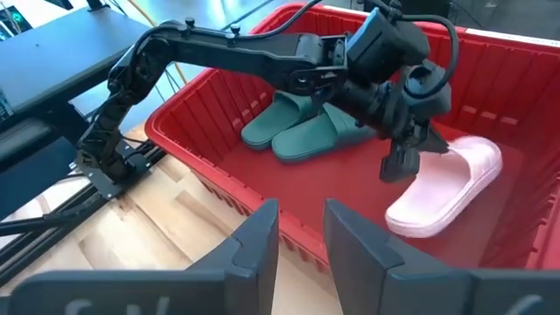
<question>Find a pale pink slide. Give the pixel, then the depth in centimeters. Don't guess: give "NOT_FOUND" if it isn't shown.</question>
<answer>(446,189), 43.7 cm</answer>
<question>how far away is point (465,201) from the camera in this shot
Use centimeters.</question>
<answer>42.4 cm.</answer>
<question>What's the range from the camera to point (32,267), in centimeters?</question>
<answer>59.2 cm.</answer>
